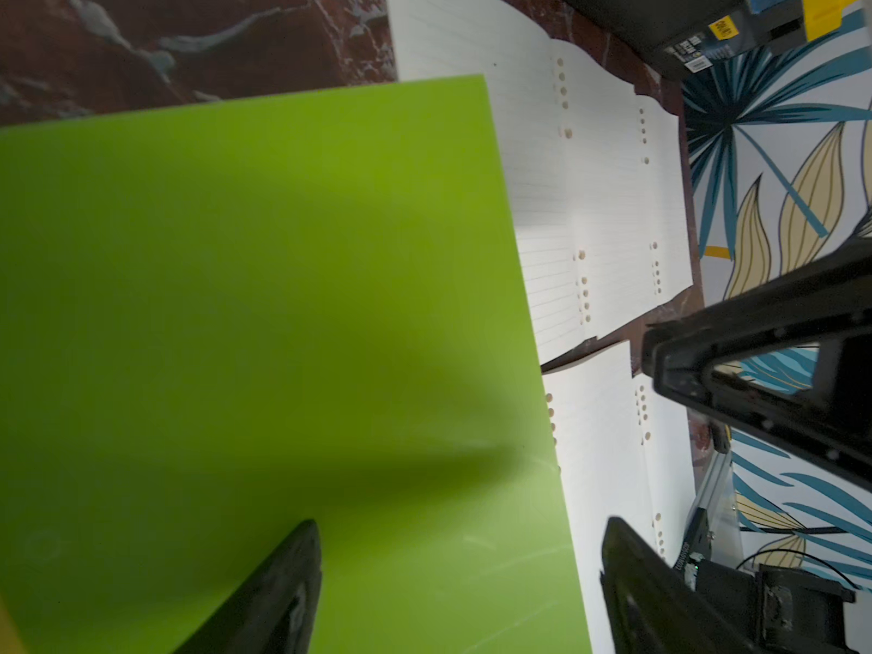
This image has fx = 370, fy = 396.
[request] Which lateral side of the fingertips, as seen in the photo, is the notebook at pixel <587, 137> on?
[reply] right
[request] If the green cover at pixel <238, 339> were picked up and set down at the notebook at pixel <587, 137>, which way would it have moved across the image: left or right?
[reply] right
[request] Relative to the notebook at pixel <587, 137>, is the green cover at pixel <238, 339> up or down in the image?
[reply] down
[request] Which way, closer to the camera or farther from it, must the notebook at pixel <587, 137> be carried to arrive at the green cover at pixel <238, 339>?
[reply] closer
